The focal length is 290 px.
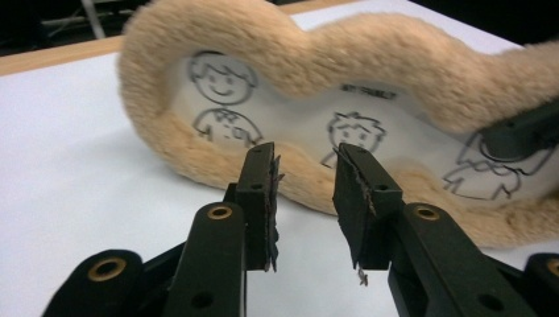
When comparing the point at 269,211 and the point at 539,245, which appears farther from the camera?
the point at 539,245

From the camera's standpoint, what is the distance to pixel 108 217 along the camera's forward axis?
0.190m

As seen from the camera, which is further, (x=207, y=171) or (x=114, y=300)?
(x=207, y=171)

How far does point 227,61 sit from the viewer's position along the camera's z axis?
15.9 centimetres

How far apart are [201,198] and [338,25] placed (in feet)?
0.472

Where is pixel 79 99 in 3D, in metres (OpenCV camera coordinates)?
(-0.193, -0.057, 0.276)

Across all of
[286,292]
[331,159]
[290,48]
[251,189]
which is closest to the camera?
[251,189]

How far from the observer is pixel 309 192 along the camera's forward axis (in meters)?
0.190

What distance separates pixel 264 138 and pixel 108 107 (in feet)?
0.582

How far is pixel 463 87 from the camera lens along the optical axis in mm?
136

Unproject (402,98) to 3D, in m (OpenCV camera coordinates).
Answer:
(0.068, -0.032, 0.155)

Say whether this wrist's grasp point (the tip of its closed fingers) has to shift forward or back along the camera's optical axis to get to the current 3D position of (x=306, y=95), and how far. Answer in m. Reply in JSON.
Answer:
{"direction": "forward", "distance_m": 0.040}

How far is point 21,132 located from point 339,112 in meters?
0.262

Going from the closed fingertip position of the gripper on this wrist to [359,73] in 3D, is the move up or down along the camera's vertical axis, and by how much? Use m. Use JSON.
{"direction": "up", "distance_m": 0.048}

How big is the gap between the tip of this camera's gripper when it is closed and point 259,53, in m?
0.068

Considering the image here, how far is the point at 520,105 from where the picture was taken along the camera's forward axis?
5.31 inches

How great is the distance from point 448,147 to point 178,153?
0.556ft

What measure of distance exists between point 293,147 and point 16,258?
0.178 meters

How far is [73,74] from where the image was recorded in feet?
0.998

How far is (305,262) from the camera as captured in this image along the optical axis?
0.179 metres

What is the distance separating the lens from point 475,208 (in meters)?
0.180

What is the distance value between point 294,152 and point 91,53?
0.321 meters

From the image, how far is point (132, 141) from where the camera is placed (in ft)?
0.790

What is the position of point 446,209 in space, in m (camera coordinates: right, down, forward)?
(0.106, 0.032, 0.179)

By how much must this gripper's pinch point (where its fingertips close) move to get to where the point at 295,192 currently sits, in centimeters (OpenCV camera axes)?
(0.1, 1.6, 8.0)

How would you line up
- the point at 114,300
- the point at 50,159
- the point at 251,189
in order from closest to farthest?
1. the point at 114,300
2. the point at 251,189
3. the point at 50,159

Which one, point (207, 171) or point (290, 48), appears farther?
point (207, 171)
